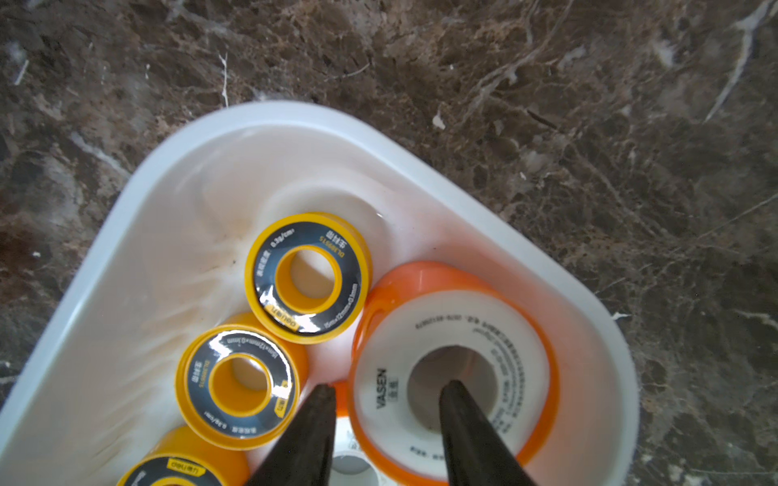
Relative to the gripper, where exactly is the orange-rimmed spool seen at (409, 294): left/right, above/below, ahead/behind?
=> right by 0.7 centimetres, up by 3.1 centimetres, forward by 1.4 centimetres
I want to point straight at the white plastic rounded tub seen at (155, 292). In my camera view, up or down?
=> up
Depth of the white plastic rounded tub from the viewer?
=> around 10.1 centimetres
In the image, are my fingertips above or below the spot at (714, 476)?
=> above
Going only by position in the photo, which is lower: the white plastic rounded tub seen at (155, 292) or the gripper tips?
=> the gripper tips
